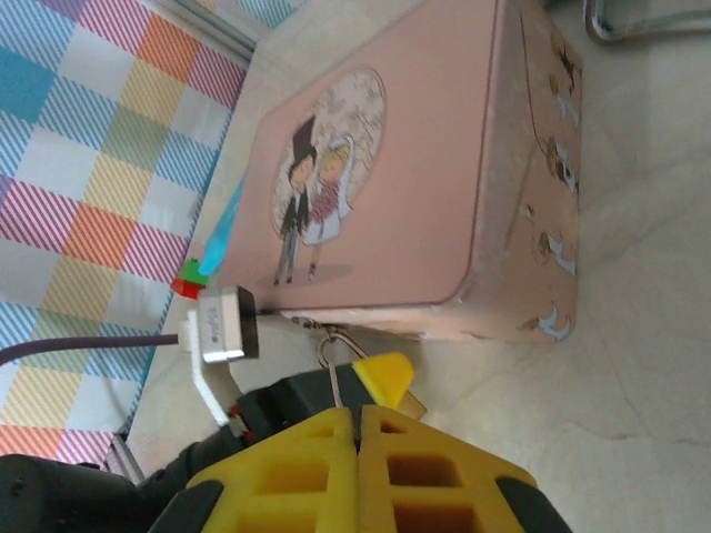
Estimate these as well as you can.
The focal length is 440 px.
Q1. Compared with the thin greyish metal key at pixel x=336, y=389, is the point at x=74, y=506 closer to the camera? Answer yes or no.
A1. Yes.

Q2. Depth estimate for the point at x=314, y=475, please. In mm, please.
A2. I'd say 72 mm.

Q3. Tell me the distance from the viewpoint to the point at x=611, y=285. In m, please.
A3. Around 0.204 m.

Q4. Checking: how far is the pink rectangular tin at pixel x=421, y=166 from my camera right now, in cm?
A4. That's 19.8 cm.

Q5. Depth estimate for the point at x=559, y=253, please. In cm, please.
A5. I'd estimate 20.4 cm.

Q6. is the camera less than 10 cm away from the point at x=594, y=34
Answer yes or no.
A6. No.

